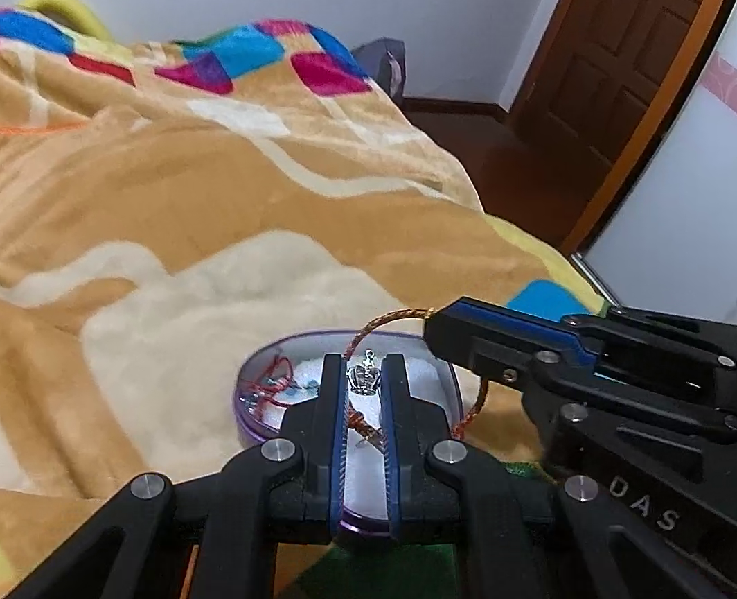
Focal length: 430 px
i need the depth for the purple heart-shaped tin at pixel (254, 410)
I'd say 6.6 in.

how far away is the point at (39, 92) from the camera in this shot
I'd say 12.6 in.

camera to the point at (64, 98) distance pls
It's roughly 13.3 in from the lens.

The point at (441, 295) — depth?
10.5 in, roughly.

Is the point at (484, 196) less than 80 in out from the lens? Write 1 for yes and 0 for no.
1

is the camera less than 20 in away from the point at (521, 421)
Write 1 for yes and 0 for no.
1

